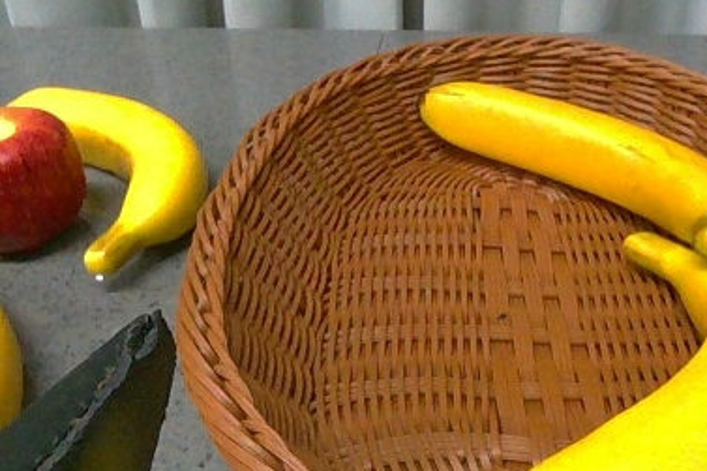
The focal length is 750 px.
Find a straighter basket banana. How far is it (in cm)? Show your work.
Position in the image: (587, 156)
Edge pixels: (578, 187), (611, 116)
Size in the image = sqrt((611 - 578)^2 + (187 - 116)^2) = 78 px
Physical size ≈ 3.9 cm
Distance from the camera = focal length * physical size / size in the image = 750 * 3.9 / 78 = 37.5 cm
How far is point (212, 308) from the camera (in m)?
0.242
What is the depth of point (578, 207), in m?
0.378
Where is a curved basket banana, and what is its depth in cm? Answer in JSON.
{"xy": [672, 453], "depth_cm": 20.9}
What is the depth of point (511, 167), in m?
0.412
